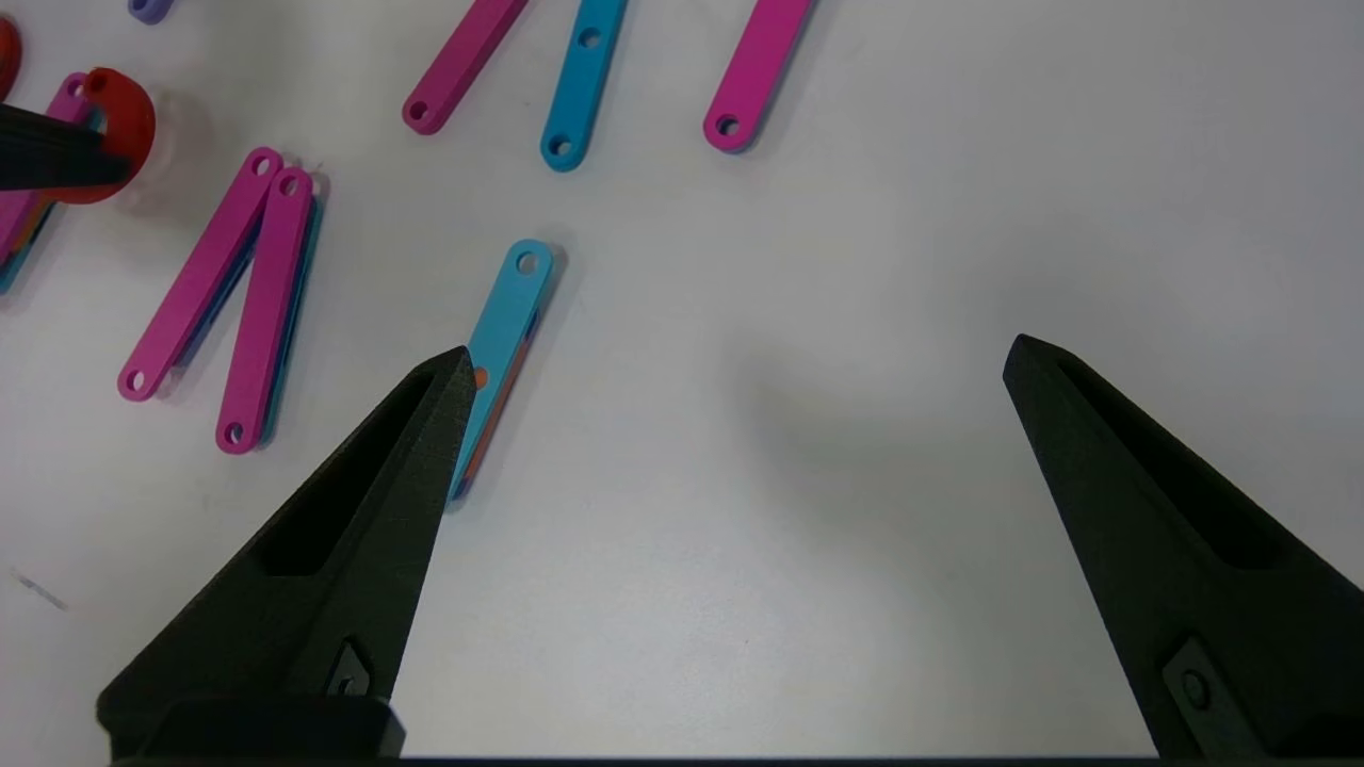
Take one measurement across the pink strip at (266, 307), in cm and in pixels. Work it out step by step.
True span ≈ 12.8 cm
Edge pixels: (235, 453), (297, 169)
Span in pixels = √((297 − 235)² + (453 − 169)²) = 291 px
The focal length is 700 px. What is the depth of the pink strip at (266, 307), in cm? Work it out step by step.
Distance = focal length × true span ÷ span in pixels = 700 × 12.8 ÷ 291 = 30.8 cm
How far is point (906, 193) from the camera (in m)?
0.264
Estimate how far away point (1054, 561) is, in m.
0.231
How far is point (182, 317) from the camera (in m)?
0.309
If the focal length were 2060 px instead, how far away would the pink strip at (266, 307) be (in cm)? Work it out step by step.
Distance = focal length × true span ÷ span in pixels = 2060 × 12.8 ÷ 291 = 90.6 cm
